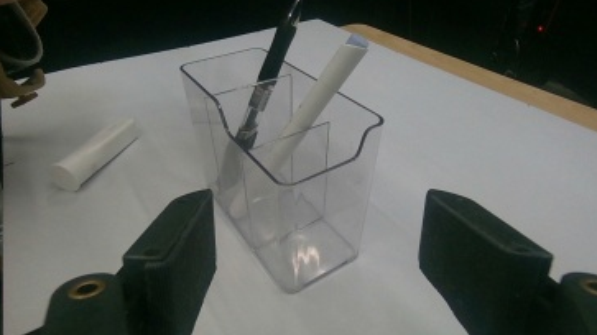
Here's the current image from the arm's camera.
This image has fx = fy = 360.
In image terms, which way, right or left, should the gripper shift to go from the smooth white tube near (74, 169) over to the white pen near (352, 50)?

Right.

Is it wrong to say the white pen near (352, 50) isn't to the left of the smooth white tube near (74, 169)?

No.

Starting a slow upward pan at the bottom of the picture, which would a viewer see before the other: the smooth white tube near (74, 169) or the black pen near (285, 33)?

The smooth white tube.

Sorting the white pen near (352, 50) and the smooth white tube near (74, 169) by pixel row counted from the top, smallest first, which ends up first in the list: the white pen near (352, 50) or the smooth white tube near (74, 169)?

The white pen.

